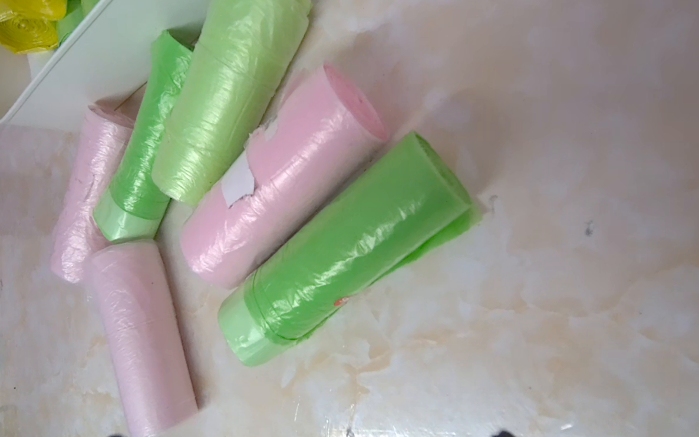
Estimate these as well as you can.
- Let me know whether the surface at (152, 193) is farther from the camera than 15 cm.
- Yes.
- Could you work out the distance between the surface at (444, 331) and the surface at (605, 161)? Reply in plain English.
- It's about 10 cm.
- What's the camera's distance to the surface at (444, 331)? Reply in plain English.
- Its depth is about 21 cm.
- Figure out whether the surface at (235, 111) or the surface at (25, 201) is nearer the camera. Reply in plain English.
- I'd say the surface at (235, 111).
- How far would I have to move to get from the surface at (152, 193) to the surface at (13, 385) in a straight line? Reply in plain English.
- Around 38 cm, point to point.
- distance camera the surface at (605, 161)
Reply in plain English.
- Maybe 18 cm.
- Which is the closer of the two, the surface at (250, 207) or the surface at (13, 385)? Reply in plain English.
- The surface at (250, 207) is closest.
